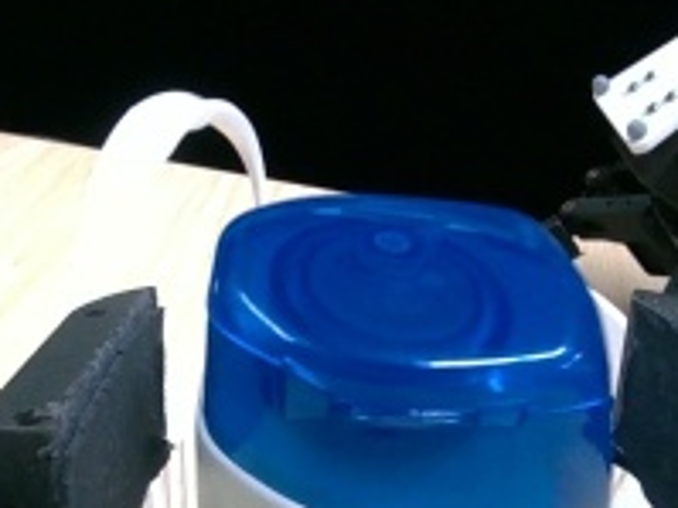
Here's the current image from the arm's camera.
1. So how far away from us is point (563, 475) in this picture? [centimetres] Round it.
9 centimetres from the camera.
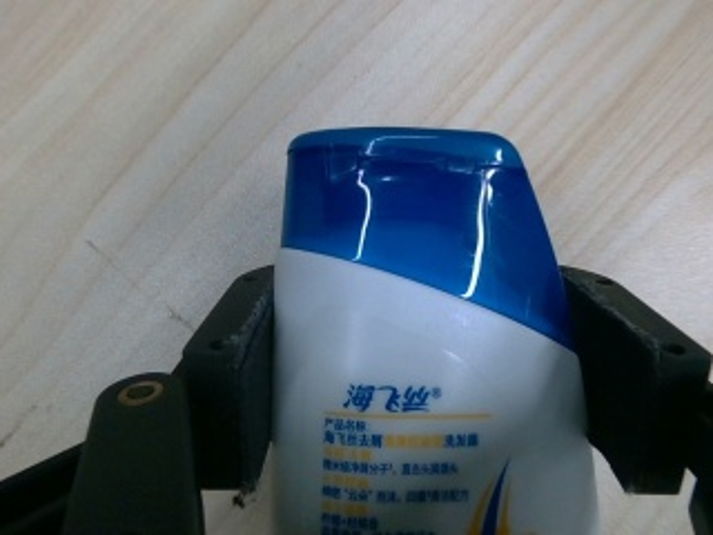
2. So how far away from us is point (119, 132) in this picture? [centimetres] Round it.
12 centimetres from the camera.
